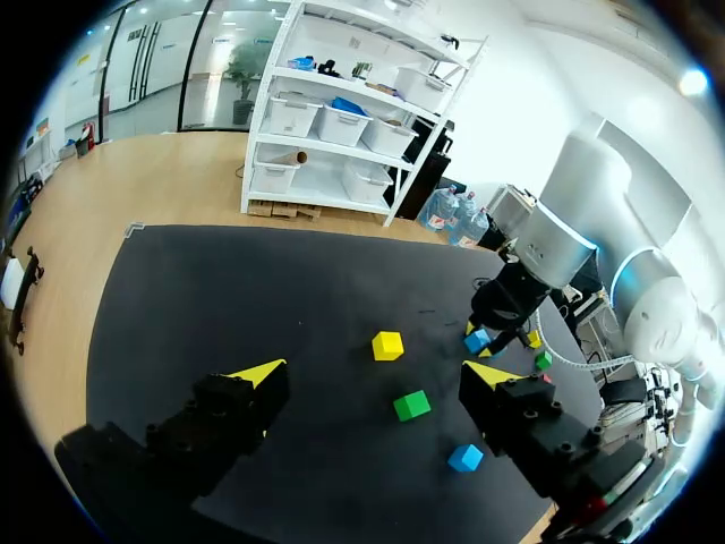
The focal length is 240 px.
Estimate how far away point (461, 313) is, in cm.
44.6
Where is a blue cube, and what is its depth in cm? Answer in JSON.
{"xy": [465, 459], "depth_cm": 22.1}
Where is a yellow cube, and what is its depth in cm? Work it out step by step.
Position in the image: (386, 342)
Opposite edges: (373, 345), (402, 345)
Size in the image = 402 - 373 = 29 px
Physical size: about 3.9 cm
Distance = focal length * physical size / size in the image = 240 * 3.9 / 29 = 32.3 cm
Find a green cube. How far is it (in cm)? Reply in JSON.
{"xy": [414, 405], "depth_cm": 25.4}
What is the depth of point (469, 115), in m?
1.77
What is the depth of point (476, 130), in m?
1.91
